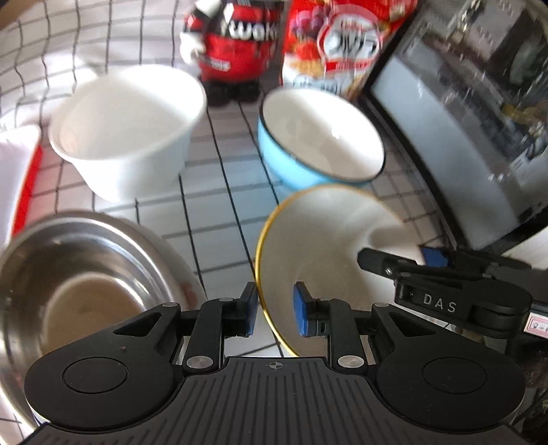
Can you tell if pixel column 130, row 123 is closer to the camera than pixel column 296, row 7?
Options: No | Yes
No
distance pixel column 55, row 235 and pixel column 126, row 283
Options: 4 inches | 3 inches | 2 inches
3 inches
How much further from the lens than pixel column 55, row 235 is pixel column 161, row 42?
Options: 11 inches | 7 inches | 5 inches
5 inches
Camera distance of pixel column 126, row 283?
Options: 7 inches | 5 inches | 10 inches
7 inches
